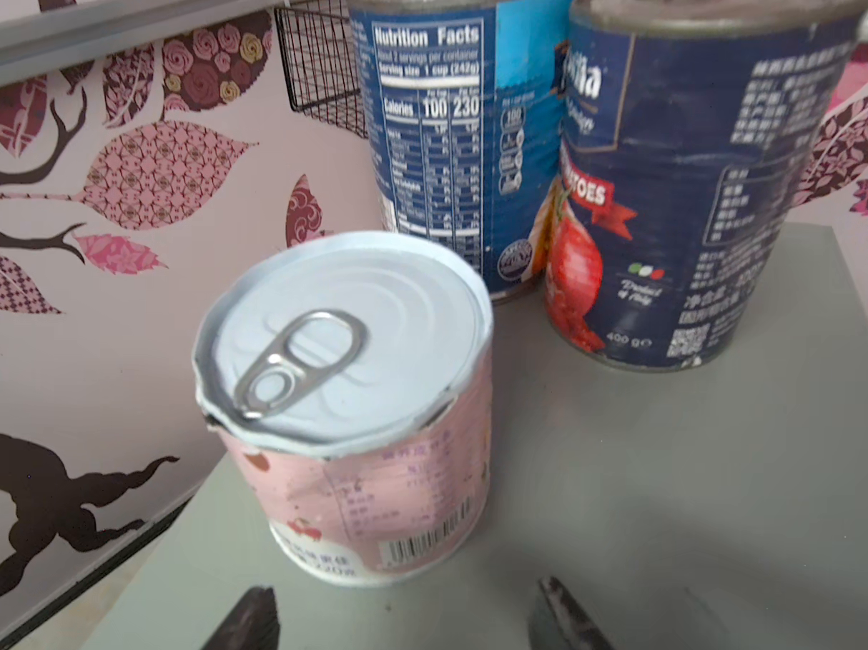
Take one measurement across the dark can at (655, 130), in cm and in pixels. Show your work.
Actual size ≈ 6.9 cm
Opposite edges: (565, 93), (794, 188)
Apparent size = √((794 − 565)² + (188 − 93)²) = 248 px
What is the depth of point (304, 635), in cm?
12.7
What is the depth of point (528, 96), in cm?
16.0
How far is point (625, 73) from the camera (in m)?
0.125
